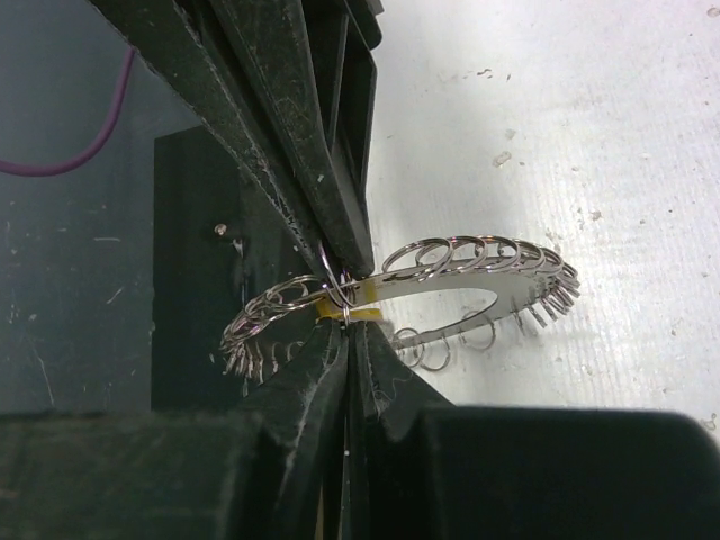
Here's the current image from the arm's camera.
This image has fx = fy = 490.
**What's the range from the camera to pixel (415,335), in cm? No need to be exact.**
28 cm.

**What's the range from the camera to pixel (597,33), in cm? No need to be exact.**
30 cm.

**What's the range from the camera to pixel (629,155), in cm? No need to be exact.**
27 cm.

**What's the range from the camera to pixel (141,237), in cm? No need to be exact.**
36 cm.

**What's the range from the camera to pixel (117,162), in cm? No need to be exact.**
38 cm.

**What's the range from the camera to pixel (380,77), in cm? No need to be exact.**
33 cm.

